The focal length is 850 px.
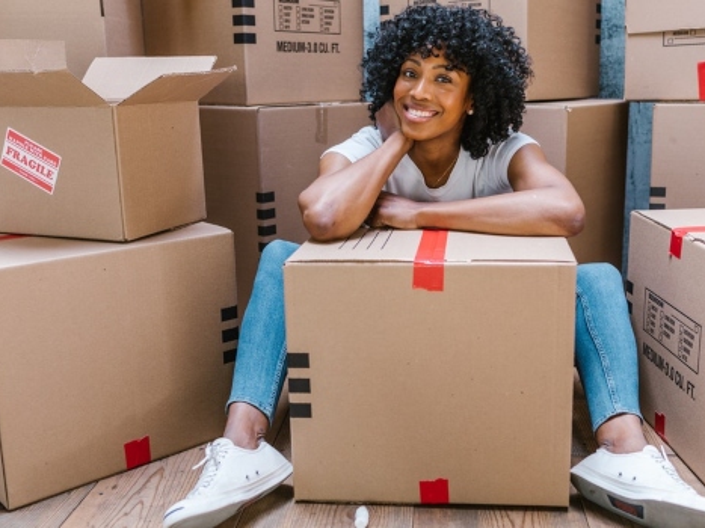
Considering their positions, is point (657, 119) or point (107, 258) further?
point (657, 119)

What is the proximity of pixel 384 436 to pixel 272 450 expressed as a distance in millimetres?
227

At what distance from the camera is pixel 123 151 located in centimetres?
143

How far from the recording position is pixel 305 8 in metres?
2.06

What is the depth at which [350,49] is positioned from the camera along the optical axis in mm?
2188

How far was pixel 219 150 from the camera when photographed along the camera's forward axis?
2053 millimetres

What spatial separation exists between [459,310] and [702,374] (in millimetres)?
438

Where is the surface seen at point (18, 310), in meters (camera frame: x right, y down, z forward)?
(-0.51, 0.07, 1.36)

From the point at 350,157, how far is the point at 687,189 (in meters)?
0.81

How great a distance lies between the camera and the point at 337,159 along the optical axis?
158 cm

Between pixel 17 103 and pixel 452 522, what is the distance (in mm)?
988

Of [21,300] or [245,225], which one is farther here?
[245,225]

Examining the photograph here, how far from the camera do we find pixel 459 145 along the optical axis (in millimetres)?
1653

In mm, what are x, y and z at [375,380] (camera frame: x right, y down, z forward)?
(35, 178, 1292)

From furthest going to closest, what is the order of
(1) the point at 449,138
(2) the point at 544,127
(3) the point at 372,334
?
1. (2) the point at 544,127
2. (1) the point at 449,138
3. (3) the point at 372,334

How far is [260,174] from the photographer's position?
198cm

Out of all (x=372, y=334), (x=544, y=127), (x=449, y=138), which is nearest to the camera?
(x=372, y=334)

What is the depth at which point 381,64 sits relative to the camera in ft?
5.49

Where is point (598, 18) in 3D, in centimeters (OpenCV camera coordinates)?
(64, -64, 216)

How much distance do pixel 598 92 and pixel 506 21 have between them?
0.51 metres

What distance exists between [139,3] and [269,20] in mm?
345

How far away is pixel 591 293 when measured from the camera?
4.72 feet
